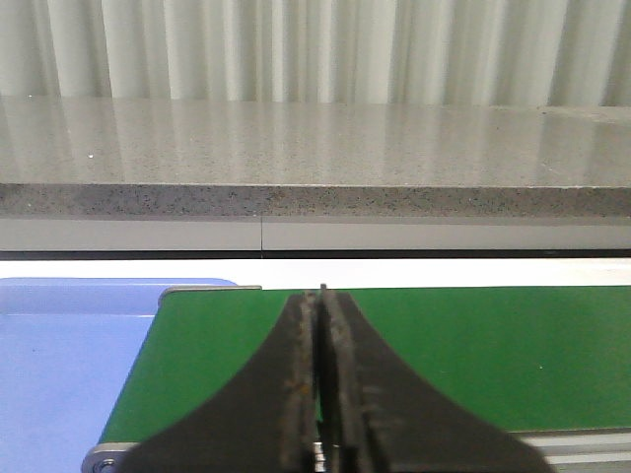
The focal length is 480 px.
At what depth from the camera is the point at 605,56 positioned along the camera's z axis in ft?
3.385

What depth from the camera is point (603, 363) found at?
31.4cm

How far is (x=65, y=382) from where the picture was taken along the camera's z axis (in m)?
0.382

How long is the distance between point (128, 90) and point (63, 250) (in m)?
0.629

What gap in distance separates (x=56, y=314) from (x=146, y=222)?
0.145m

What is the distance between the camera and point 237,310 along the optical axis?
36.1cm

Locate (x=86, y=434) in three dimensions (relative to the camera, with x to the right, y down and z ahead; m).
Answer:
(-0.159, 0.151, 0.336)

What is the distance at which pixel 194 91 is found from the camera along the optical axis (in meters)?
1.111

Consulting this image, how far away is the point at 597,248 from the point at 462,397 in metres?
0.428

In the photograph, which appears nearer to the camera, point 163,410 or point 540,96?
point 163,410

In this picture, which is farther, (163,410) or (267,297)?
(267,297)

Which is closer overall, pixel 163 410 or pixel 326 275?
pixel 163 410

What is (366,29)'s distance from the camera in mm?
1035

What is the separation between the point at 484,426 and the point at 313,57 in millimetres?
1085

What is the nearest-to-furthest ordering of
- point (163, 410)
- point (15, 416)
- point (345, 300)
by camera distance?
point (345, 300), point (163, 410), point (15, 416)

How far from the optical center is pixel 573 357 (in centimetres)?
31.9

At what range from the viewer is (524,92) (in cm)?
107.5

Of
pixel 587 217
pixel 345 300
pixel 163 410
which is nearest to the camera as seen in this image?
pixel 345 300

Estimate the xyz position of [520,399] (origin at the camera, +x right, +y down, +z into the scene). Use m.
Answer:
(0.118, 0.107, 0.283)

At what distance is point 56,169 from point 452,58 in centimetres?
81.5

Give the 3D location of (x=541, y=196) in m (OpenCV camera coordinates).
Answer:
(0.268, -0.022, 0.580)

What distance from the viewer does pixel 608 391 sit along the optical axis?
28.9 cm

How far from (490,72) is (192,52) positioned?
25.66 inches
